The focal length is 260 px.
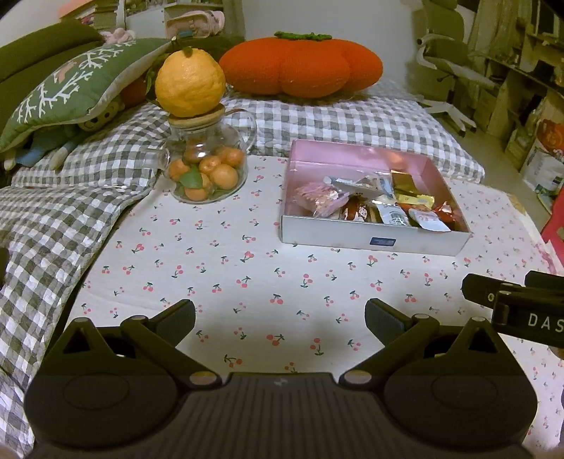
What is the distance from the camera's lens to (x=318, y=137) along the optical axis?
1.467ft

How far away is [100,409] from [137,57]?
63.8cm

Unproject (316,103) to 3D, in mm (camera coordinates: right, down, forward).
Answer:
(74, -274, 477)

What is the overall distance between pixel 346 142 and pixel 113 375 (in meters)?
0.478

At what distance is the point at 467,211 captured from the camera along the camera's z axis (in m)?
0.380

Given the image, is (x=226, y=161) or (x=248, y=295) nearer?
(x=248, y=295)

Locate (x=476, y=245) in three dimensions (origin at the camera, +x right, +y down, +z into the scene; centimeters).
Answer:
(30.6, 0.9, 32.5)

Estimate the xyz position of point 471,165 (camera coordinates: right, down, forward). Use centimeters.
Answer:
(42.2, -16.4, 44.5)

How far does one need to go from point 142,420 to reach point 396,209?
1.100 ft

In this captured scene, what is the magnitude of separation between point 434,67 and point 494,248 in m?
1.721

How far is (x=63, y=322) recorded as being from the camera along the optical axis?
22.4 cm

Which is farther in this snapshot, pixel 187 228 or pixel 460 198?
pixel 460 198

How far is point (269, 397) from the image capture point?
0.173ft

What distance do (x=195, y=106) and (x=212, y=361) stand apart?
29.5cm

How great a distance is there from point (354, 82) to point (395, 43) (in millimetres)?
1866

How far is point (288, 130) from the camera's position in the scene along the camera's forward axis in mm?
445

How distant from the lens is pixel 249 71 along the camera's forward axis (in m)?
0.412

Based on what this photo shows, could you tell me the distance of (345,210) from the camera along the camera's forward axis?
1.037ft

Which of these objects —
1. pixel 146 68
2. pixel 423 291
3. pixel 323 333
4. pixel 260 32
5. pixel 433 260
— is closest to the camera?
pixel 323 333

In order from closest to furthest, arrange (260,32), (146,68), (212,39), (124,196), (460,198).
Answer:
(124,196) → (460,198) → (146,68) → (212,39) → (260,32)

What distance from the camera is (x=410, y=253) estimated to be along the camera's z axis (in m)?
0.313

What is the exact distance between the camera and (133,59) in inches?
15.69

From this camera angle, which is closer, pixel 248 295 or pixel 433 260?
pixel 248 295
